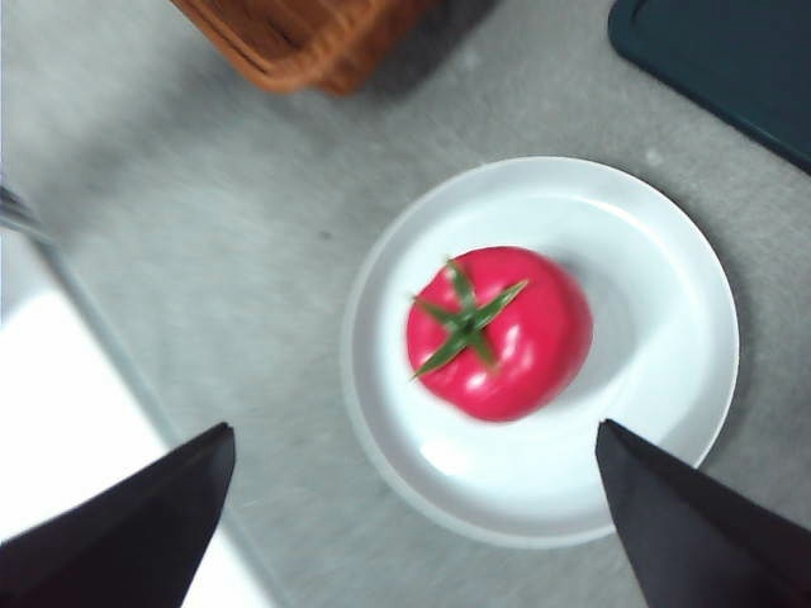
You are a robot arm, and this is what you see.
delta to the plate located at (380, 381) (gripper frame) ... left 0.019 m / down 0.077 m / forward 0.164 m
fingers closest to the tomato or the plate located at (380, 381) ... tomato
